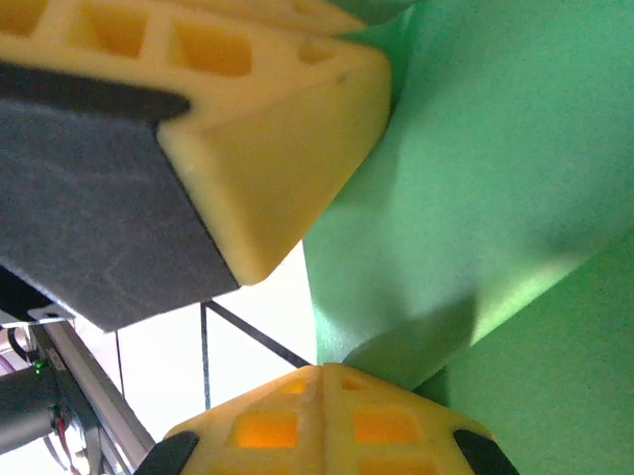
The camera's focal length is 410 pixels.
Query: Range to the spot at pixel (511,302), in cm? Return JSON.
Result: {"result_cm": 6.3}
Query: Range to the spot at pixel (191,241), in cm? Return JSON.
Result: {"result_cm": 5.6}
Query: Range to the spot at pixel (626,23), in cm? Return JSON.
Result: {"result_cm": 4.8}
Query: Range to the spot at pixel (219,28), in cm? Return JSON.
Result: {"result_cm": 5.4}
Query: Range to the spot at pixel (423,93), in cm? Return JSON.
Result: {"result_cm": 6.7}
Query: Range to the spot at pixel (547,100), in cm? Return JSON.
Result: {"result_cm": 5.5}
